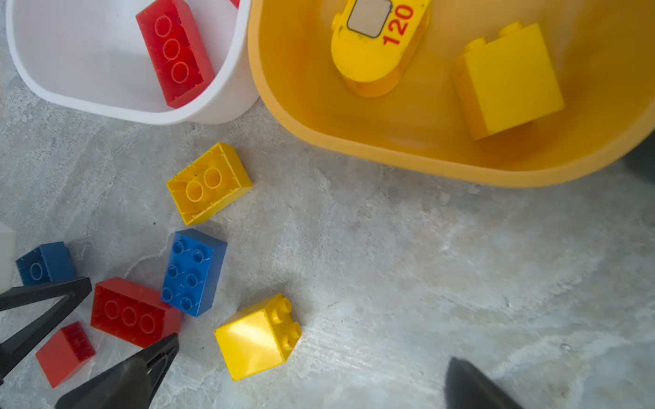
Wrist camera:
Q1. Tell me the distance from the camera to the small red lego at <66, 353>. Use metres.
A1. 0.237

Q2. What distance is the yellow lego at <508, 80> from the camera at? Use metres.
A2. 0.153

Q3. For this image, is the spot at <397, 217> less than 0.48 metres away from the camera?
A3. Yep

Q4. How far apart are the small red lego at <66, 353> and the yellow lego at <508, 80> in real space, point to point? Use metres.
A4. 0.347

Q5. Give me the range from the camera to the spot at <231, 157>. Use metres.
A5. 0.198

